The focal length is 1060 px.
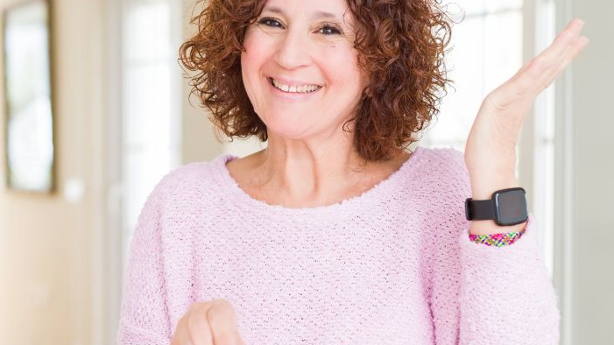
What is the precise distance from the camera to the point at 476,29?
2898 millimetres

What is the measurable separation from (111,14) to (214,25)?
11.9ft

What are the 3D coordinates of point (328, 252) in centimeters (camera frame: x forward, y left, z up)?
(146, -3, -11)

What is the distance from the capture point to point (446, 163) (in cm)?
152

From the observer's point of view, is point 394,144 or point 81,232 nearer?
point 394,144

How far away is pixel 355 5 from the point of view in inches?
57.0

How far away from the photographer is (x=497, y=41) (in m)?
2.82

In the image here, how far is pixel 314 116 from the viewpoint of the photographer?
4.82ft

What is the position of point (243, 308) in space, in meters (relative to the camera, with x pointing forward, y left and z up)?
(1.46, 0.09, -0.19)

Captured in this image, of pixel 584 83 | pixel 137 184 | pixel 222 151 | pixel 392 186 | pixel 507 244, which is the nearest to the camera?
pixel 507 244

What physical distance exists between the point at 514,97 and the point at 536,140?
1.35 metres

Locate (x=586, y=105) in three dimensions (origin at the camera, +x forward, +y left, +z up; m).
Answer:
(2.28, -0.58, 0.14)

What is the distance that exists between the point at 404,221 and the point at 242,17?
363 mm

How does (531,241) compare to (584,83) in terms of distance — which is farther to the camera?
(584,83)

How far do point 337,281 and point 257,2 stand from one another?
0.40 metres

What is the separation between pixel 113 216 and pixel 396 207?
373cm

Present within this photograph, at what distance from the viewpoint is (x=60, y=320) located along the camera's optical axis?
214 inches

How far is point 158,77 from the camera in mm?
4809

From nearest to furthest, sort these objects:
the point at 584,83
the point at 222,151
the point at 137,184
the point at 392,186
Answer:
the point at 392,186 < the point at 584,83 < the point at 222,151 < the point at 137,184

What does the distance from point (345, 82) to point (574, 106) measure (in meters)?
0.99

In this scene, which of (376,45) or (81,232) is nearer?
(376,45)

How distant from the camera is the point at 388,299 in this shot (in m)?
1.43

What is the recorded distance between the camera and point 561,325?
2.37m
